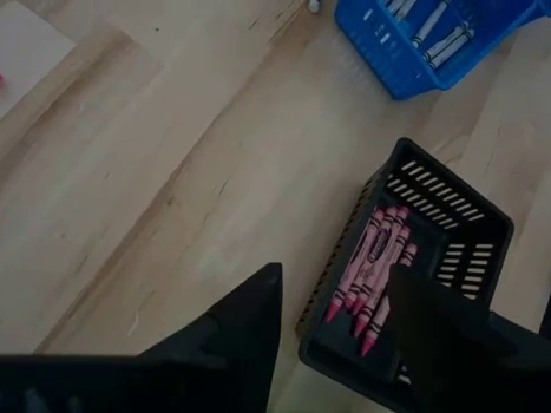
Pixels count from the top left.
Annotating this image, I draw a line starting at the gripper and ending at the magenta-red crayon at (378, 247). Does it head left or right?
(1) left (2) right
2
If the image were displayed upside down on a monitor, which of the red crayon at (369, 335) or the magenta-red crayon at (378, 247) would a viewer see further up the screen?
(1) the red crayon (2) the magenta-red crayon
1
